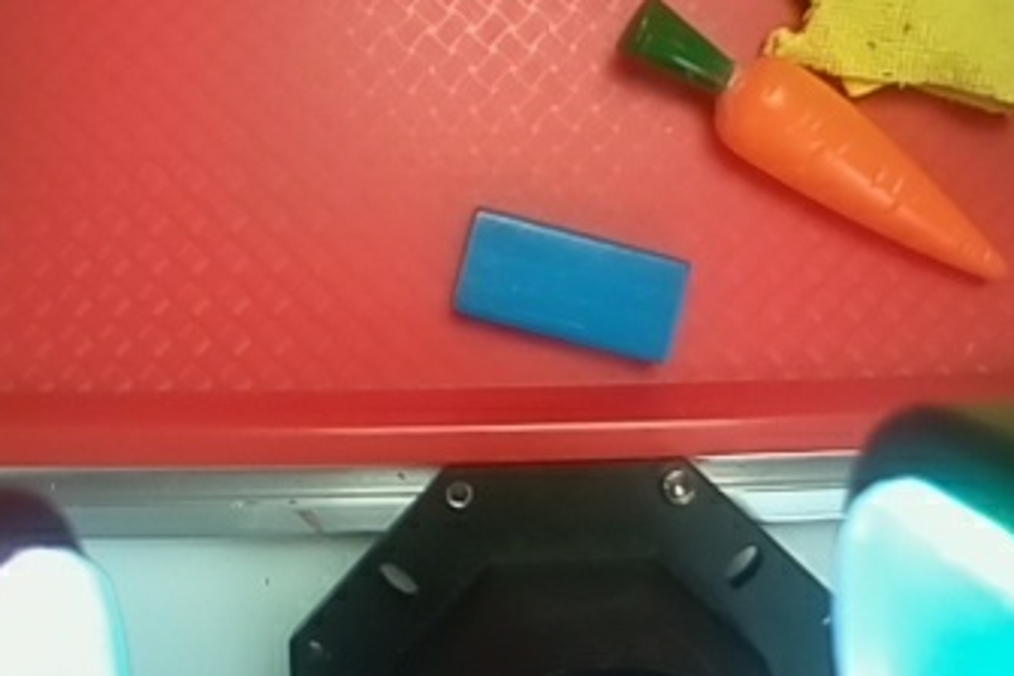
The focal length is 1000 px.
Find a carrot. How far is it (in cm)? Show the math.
Location: (840, 155)
Endpoints: (627, 25), (997, 253)
Span in pixels = √((997 − 627)² + (253 − 25)²) = 435 px
Actual span ≈ 12.3 cm
Distance from the camera = focal length × actual span / span in pixels = 1000 × 12.3 / 435 = 28.3 cm
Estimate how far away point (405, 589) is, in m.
0.271
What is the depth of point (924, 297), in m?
0.284
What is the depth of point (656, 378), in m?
0.281
